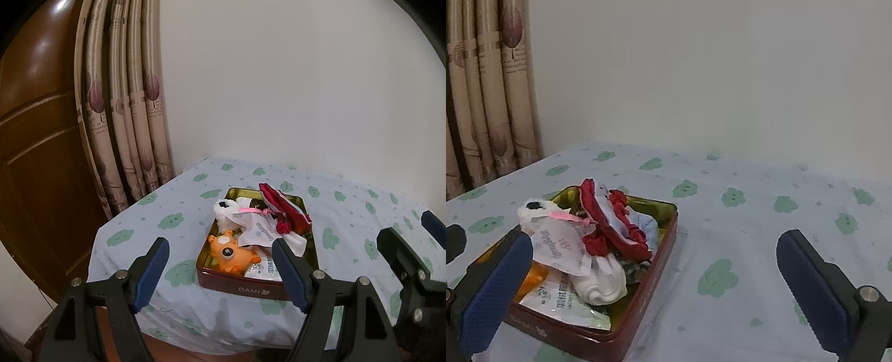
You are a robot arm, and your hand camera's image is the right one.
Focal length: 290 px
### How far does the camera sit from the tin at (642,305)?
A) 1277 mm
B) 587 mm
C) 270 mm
C

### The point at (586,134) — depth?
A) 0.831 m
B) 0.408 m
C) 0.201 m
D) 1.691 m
A

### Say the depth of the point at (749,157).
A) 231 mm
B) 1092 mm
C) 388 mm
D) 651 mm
D

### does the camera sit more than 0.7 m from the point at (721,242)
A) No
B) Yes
A

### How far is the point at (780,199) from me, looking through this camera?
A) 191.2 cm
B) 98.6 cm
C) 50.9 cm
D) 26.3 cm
C

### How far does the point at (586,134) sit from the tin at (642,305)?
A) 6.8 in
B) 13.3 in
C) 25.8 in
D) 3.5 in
C

